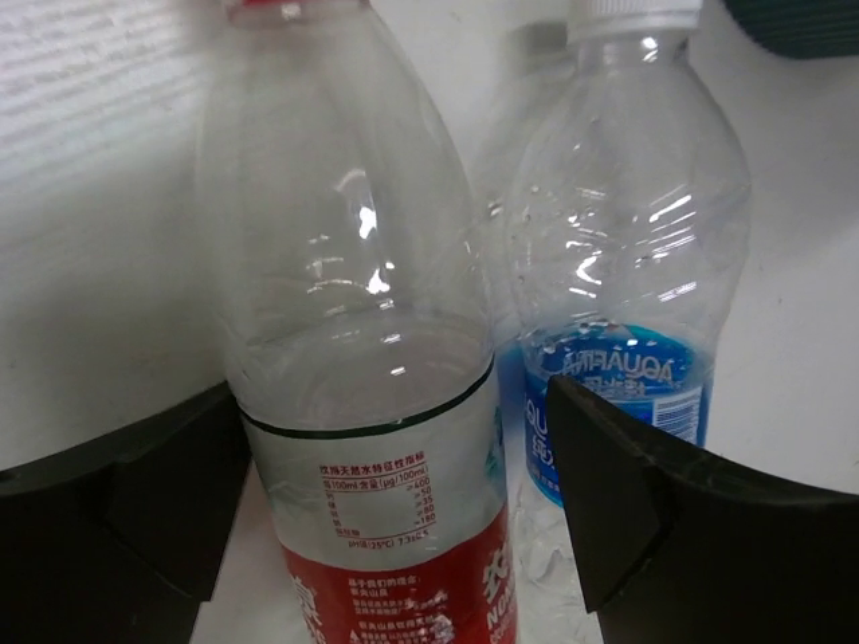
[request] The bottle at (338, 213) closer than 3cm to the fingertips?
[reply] no
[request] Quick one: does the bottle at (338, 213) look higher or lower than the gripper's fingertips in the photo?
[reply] higher
